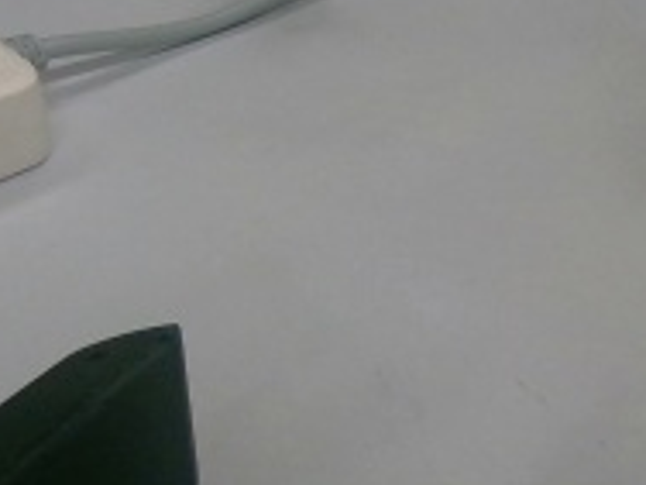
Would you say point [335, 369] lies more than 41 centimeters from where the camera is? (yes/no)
no
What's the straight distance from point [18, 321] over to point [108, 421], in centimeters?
About 15.2 centimeters apart.
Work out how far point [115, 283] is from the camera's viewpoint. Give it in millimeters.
Point [115, 283] sits about 228 millimeters away.
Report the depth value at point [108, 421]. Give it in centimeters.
Roughly 7.6 centimeters.
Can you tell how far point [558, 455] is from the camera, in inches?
About 7.7 inches.
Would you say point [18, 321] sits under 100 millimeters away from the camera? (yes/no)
no
